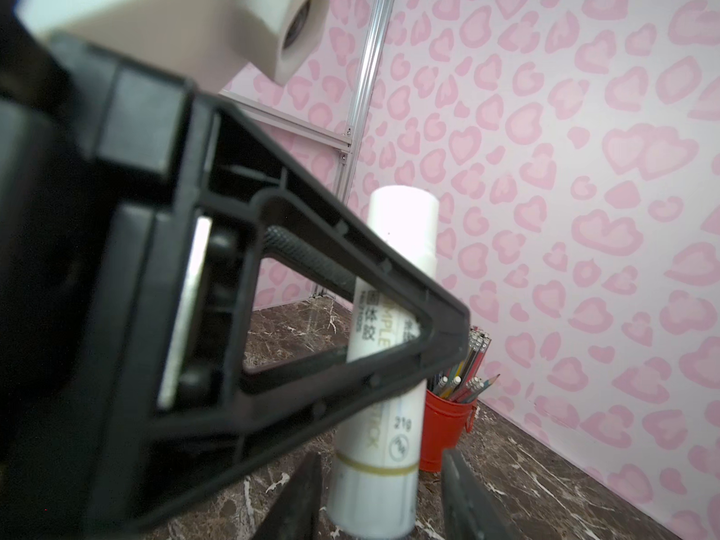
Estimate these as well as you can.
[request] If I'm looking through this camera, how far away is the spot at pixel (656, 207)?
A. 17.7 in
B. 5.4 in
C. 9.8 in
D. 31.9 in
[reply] A
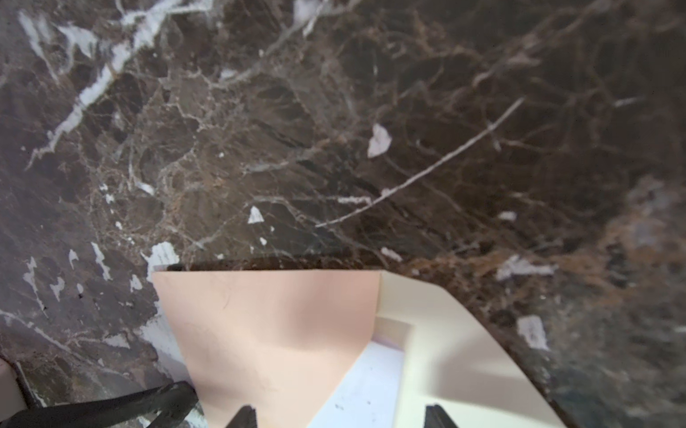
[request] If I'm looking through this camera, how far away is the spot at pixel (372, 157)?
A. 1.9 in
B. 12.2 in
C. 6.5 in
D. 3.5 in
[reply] D
